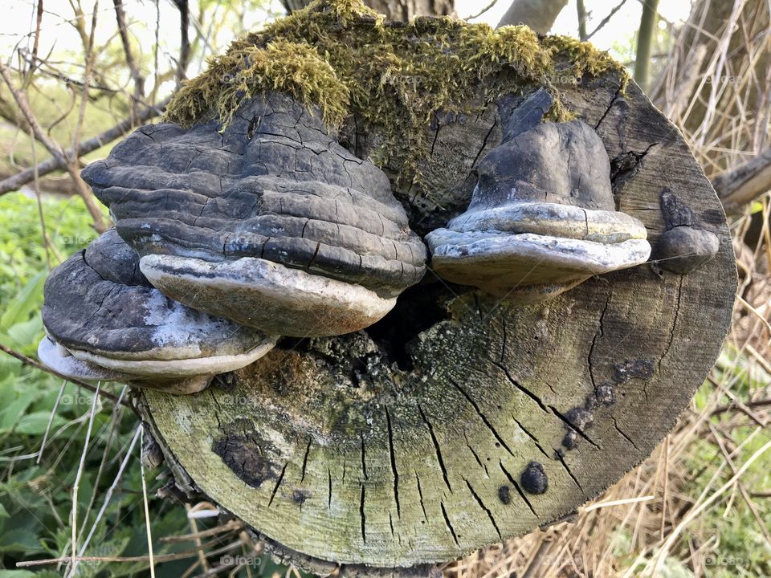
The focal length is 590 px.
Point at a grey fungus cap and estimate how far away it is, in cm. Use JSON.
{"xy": [261, 221], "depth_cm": 28.8}
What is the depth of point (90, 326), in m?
0.332
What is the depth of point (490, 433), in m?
0.412
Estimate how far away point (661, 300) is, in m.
0.401
